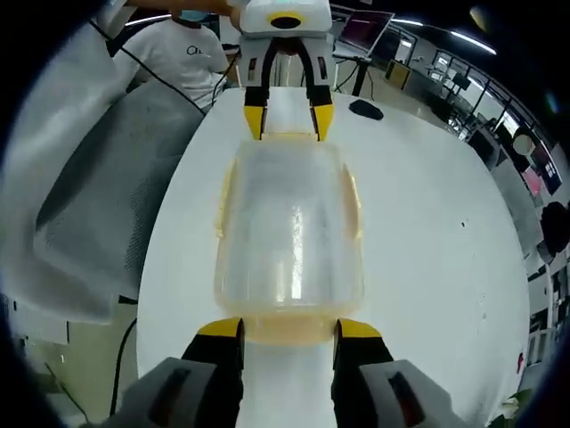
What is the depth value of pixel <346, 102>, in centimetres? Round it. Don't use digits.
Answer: forty-six centimetres
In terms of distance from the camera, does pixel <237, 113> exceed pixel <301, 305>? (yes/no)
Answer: yes
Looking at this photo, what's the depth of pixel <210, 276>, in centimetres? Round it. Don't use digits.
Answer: twenty-one centimetres
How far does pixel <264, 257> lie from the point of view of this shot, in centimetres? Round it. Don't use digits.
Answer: nineteen centimetres
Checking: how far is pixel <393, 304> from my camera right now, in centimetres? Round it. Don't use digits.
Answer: twenty-one centimetres
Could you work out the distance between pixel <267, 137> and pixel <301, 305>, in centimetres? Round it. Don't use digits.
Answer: nineteen centimetres
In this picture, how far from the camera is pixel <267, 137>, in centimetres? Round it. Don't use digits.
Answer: twenty centimetres
